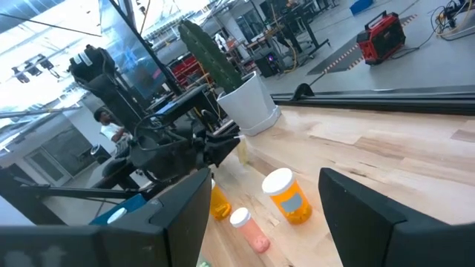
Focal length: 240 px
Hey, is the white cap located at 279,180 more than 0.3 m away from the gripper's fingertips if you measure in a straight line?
Nope.
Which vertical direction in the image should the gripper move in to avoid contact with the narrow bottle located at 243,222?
up
